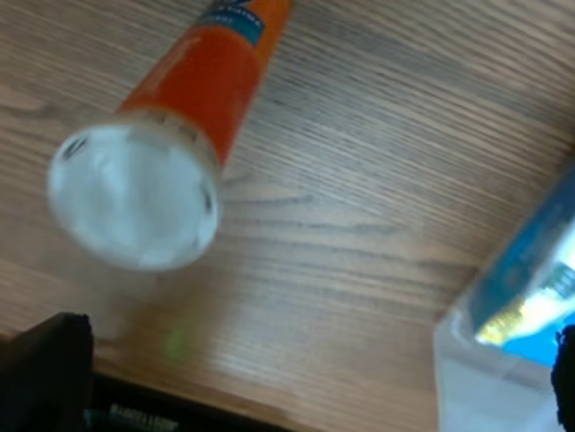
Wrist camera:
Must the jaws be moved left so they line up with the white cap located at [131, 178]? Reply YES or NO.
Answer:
YES
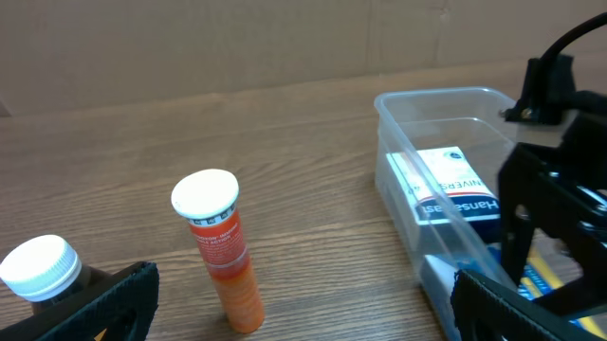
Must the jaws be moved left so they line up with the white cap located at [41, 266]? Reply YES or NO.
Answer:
YES
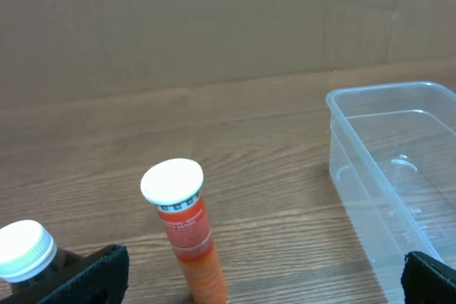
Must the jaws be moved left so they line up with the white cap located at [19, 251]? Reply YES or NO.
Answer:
YES
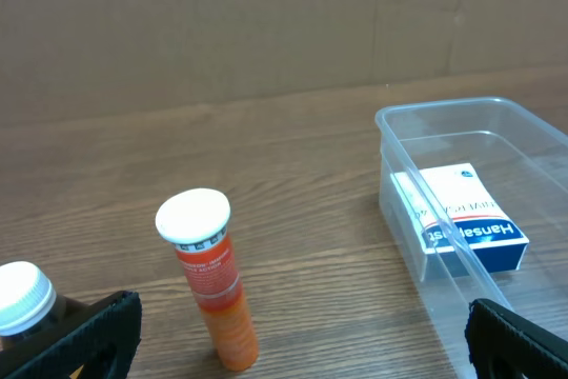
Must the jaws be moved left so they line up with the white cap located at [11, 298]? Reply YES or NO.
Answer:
YES
